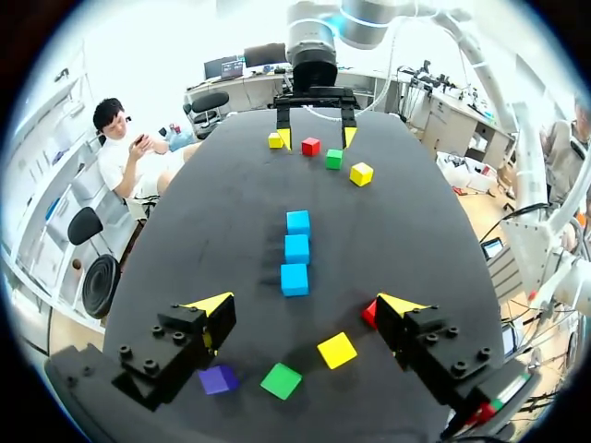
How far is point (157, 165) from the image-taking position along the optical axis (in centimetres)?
91.6

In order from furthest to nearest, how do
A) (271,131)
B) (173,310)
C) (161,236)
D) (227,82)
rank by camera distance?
(227,82) → (271,131) → (161,236) → (173,310)

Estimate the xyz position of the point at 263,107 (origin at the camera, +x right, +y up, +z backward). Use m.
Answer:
(-0.640, 1.866, -2.608)

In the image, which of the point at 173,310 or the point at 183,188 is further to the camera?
the point at 183,188

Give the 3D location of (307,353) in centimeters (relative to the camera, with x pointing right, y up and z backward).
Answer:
(0.4, -14.5, -18.8)

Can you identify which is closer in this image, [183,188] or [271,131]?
[183,188]

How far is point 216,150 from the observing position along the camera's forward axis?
18.52 inches

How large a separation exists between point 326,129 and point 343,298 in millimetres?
470

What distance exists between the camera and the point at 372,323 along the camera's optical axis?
7.75 inches

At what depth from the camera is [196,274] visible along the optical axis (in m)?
0.25

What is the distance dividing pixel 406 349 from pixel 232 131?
0.66 meters

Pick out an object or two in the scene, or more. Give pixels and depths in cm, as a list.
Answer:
- purple cube [219, 380]: 13.9 cm

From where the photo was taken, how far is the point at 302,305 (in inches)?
8.88

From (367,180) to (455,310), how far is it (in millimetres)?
278

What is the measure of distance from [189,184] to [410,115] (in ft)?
8.81

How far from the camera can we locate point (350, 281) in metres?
0.24

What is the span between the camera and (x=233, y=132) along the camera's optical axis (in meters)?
0.54

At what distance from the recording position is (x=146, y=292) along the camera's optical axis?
22.4 centimetres
